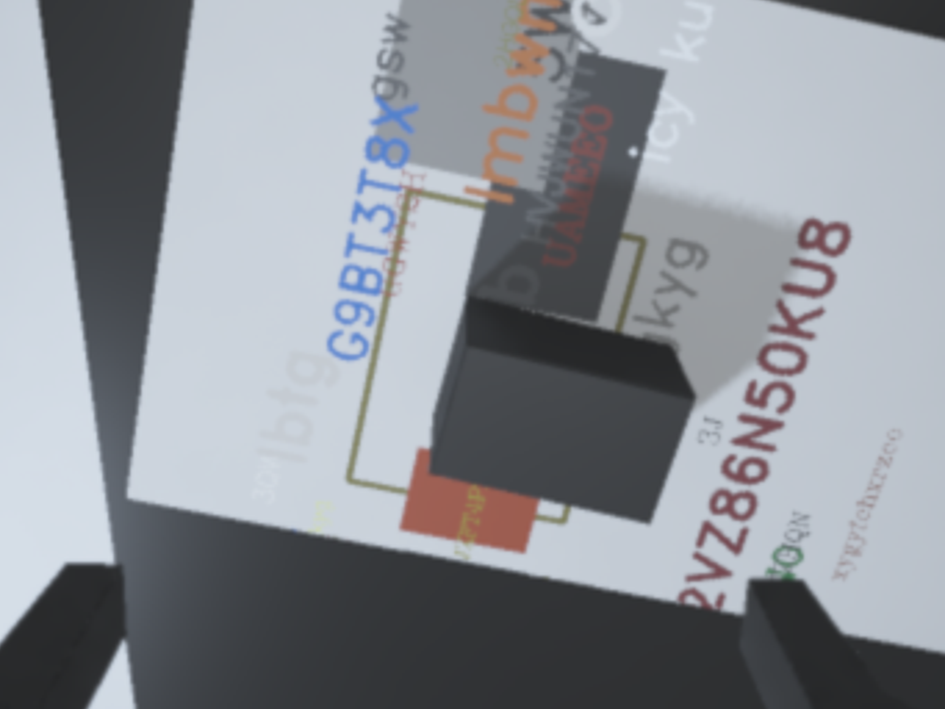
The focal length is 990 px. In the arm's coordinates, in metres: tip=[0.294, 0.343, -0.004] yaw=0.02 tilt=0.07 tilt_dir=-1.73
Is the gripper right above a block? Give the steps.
Block: at (558, 411)
Spot straight below the gripper: (449, 343)
Gap right in the image ≈ 0.024 m
Gap up in the image ≈ -0.002 m
Image right, in the arm's axes = (cos(yaw), sin(yaw)) = (cos(0.02), sin(0.02)) = (1.000, 0.020)
Image up, in the arm's axes = (-sin(yaw), cos(yaw)) = (-0.020, 1.000)
Move = gap right * image right + gap up * image up = 0.024 * (1.000, 0.020) + (-0.002) * (-0.020, 1.000) = (0.024, -0.002) m
Goal = tip + move = (0.294, 0.343) + (0.024, -0.002) = (0.318, 0.341) m
Length of the move = sqrt(0.024^2 + (-0.002)^2) = 0.024 m
Lined up (within 0.02 m)? 0.024 >= 0.02, so no
